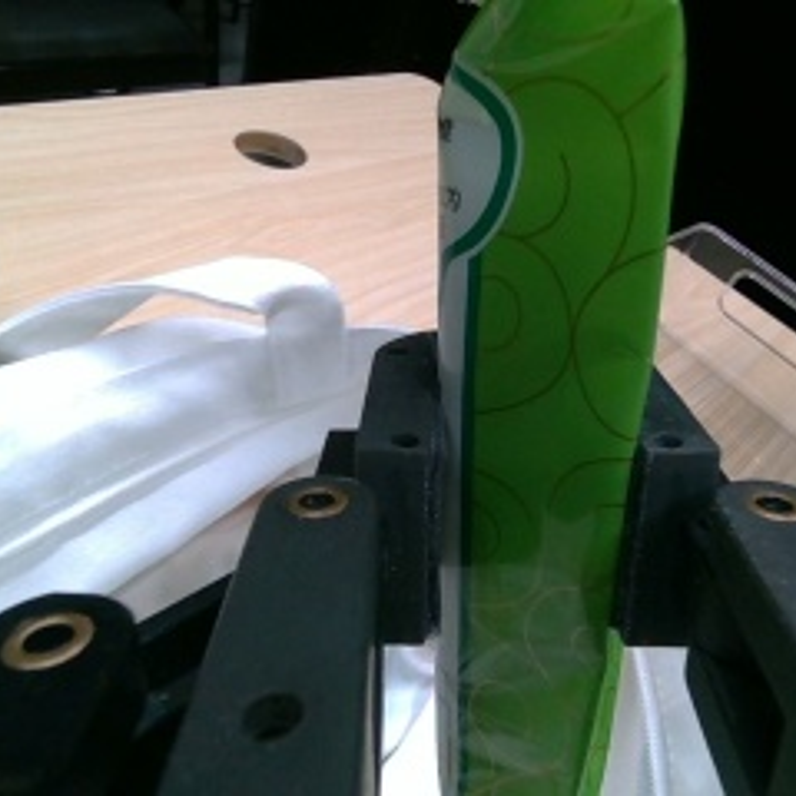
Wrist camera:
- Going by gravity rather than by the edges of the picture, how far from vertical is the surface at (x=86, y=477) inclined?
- approximately 34°
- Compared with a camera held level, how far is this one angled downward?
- approximately 43°
